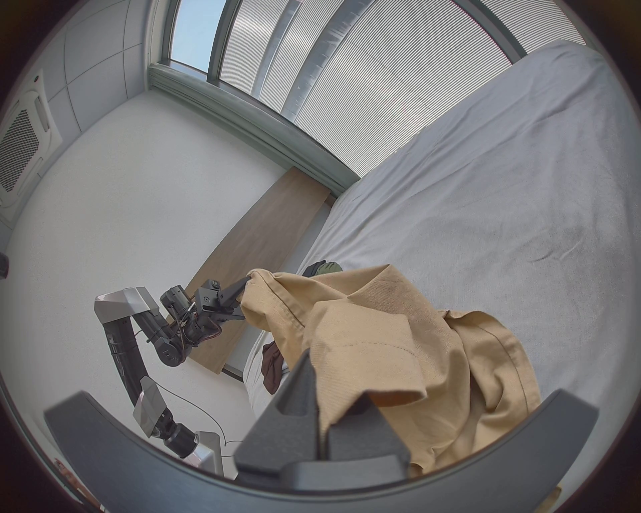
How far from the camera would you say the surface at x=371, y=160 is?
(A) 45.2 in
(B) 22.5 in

A

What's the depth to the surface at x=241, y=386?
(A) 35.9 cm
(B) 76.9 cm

B

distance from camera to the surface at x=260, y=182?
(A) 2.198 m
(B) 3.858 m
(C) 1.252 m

C

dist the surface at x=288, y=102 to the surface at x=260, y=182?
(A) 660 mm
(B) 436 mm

A

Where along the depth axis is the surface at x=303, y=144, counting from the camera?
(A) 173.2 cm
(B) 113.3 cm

B

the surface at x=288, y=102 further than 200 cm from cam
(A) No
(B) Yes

A

